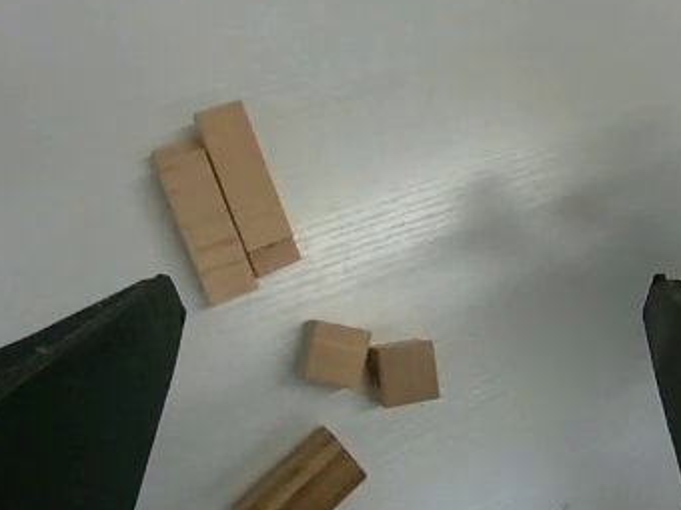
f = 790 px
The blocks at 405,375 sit 15.8 inches from the camera.
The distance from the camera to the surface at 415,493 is 16.8 inches.
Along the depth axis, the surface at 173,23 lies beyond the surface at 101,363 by 11.8 inches.
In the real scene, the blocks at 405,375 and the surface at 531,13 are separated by 9.1 inches, point to point.
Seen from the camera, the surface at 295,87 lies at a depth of 17.0 inches.
